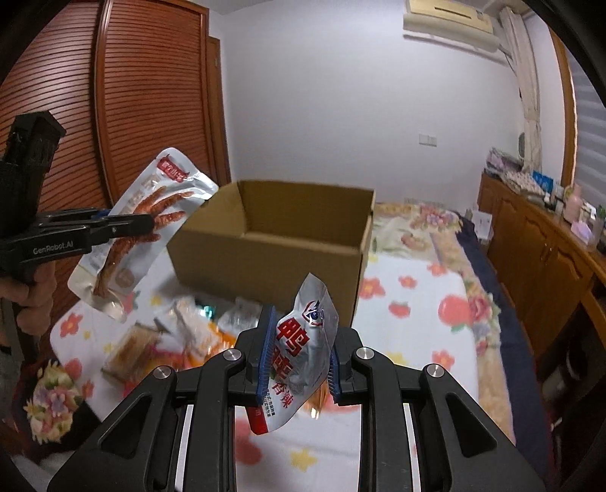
Relative to the camera, is the flowered bedsheet at (417, 341) nearer than the silver-and-red duck snack pouch at (303, 348)? (Y/N)
N
Tell me which of the box at (265, 257) and the spot at (438, 155) is more distant from the lens.
The spot at (438, 155)
Which is closer to the camera if you compare the spot at (399, 201) and the spot at (204, 261)?
The spot at (204, 261)
Seen from the camera, which is farther off, the spot at (276, 376) or the spot at (217, 64)?
The spot at (217, 64)
